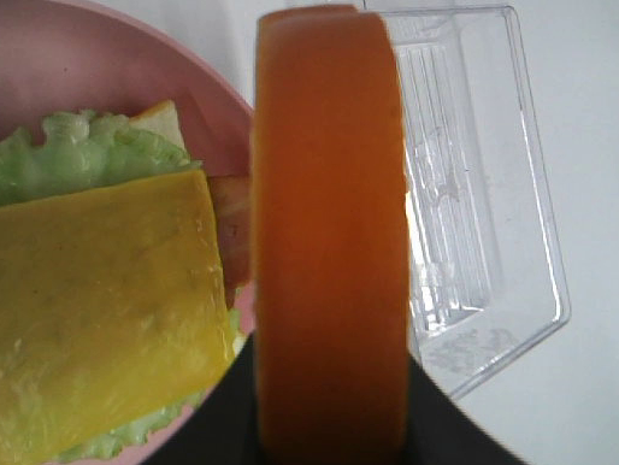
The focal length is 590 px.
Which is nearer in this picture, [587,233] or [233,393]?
[233,393]

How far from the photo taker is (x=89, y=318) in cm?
19.7

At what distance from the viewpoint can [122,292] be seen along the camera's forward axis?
20.4 centimetres

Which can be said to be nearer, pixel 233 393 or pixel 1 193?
pixel 233 393

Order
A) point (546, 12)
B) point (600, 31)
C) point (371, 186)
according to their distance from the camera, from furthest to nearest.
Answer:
point (600, 31) → point (546, 12) → point (371, 186)

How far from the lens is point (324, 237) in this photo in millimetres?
73

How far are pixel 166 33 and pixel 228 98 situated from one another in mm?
40

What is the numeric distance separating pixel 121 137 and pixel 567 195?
0.345m

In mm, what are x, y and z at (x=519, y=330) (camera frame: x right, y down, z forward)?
(118, 55, 337)

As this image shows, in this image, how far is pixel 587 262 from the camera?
45.6 centimetres

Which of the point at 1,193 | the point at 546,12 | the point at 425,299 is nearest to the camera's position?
the point at 1,193

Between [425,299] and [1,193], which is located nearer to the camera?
[1,193]

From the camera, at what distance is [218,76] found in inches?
9.66

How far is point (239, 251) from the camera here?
9.12 inches

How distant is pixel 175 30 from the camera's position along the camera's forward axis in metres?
0.258

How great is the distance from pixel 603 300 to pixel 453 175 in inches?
7.93

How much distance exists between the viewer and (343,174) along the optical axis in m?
0.073

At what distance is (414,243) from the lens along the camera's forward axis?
1.103 feet

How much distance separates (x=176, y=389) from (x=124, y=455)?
0.140ft

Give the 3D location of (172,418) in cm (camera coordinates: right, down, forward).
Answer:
(-5.1, 7.0, 22.8)

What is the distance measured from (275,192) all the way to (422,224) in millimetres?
276

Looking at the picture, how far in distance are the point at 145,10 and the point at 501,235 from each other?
9.83 inches

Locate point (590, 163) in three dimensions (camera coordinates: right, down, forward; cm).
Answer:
(22.1, -5.4, 46.5)
